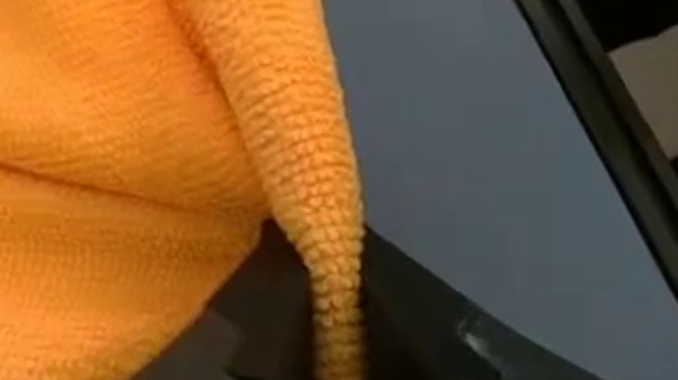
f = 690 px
[request] What does the arm have to do, in the gripper's frame, to bring its fingertips to the black frame rail located at (571, 26) (mm)? Positive means right and down and forward.
[reply] 83, -17, 106
[request] Depth to the towel located at (305, 248), please. (Unit: mm)
[reply] 91
[request] How far laterally do the gripper fingers have to travel to be aligned with the towel located at (305, 248) (mm)? Positive means right.
[reply] -4
[request] Which direction, up or down in its own view, must the hand go to point right at the towel located at (305, 248)?
[reply] up
